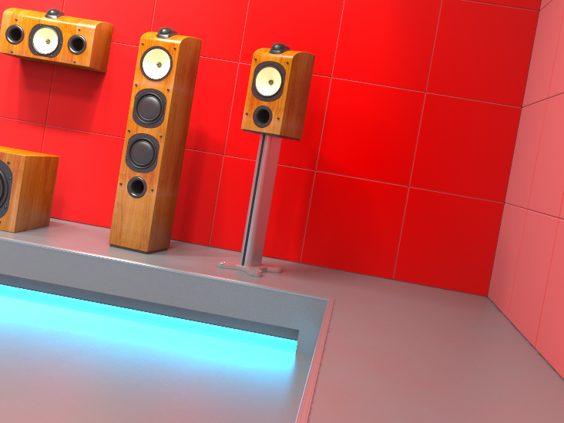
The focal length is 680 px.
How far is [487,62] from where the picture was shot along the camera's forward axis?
3.47 meters

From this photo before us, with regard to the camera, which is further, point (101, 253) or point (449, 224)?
point (449, 224)

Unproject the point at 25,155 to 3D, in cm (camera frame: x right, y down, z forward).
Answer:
(-117, -26, 318)

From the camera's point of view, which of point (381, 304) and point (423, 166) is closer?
point (381, 304)

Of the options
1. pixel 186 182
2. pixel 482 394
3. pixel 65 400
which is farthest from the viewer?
pixel 186 182

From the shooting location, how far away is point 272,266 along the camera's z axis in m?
3.29

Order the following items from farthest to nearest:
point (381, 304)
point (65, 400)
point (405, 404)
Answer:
1. point (381, 304)
2. point (65, 400)
3. point (405, 404)

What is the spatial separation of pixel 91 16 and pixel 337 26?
133cm

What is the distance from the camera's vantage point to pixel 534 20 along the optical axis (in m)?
3.42

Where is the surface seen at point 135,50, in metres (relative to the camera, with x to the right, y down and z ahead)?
(-0.79, -0.87, 3.68)

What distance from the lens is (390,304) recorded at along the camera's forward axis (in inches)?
116

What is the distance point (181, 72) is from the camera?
317 cm

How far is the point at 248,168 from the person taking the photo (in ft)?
12.0

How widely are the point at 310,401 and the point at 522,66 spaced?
8.06 ft

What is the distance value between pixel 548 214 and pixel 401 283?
104 cm

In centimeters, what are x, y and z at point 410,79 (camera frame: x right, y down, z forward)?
(67, -69, 352)

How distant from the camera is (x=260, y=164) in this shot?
315cm

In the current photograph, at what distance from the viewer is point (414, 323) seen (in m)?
2.67

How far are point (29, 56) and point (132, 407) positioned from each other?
7.08 ft

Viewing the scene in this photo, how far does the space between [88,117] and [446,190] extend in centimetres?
197

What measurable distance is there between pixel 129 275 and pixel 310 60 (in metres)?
1.27

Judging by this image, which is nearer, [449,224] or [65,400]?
[65,400]

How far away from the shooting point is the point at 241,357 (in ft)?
8.93
